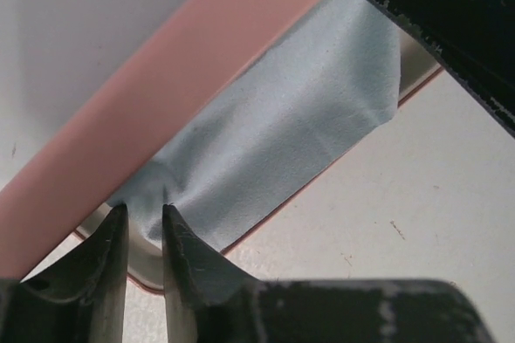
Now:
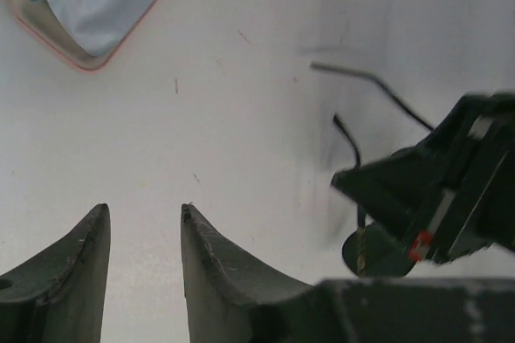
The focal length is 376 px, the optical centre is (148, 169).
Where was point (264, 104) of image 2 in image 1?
hidden
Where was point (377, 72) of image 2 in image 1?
out of view
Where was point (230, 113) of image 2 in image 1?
hidden
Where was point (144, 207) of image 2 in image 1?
out of view
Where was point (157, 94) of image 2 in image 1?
hidden
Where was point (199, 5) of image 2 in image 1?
[346, 187]
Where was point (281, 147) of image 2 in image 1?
out of view
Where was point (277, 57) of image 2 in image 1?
[437, 257]
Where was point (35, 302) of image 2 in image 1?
on the gripper
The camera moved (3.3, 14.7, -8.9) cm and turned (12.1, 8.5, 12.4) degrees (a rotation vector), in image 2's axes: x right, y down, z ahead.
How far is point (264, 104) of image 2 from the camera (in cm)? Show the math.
Match in image 1: hidden, so can't triangulate
Depth ~ 29.7 cm
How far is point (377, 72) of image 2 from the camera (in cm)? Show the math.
Match in image 1: out of view, so can't triangulate
Depth ~ 33.0 cm
